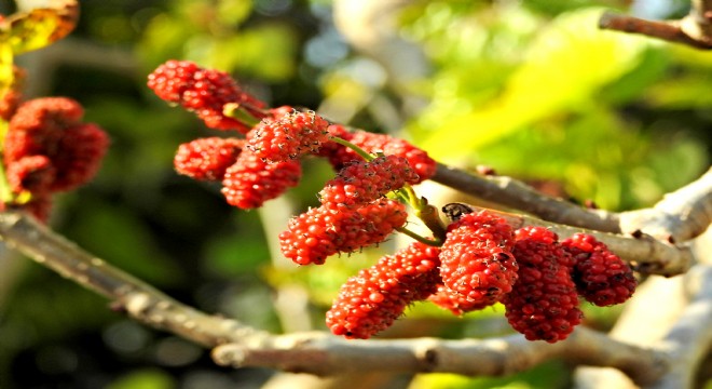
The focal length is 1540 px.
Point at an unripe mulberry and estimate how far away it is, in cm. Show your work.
Position in the image: (375, 147)
Edges: (325, 144), (436, 163)
Apparent span = √((436 - 325)² + (163 - 144)²) = 113 px
Real span ≈ 2.2 cm
Depth = focal length · real span / apparent span = 1540 · 2.2 / 113 = 30.0 cm
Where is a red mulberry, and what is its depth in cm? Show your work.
Position in the image: (339, 230)
Edges: (281, 246), (406, 213)
Apparent span = √((406 - 281)² + (246 - 213)²) = 129 px
Real span ≈ 2.3 cm
Depth = focal length · real span / apparent span = 1540 · 2.3 / 129 = 27.5 cm
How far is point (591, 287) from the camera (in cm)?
28.3
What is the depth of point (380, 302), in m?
0.284
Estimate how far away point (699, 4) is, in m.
0.315
